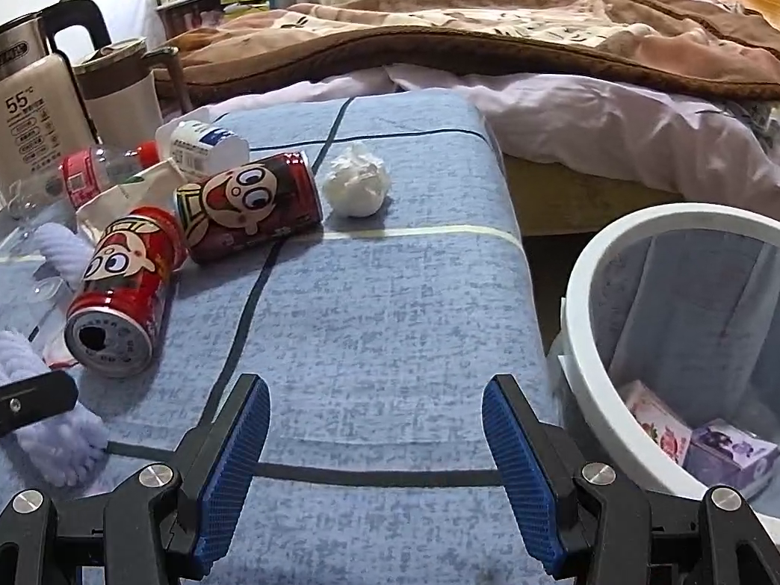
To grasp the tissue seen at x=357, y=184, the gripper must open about 4 cm.
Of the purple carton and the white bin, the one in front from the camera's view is the purple carton.
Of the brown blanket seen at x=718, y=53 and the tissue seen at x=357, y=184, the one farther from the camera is the brown blanket.
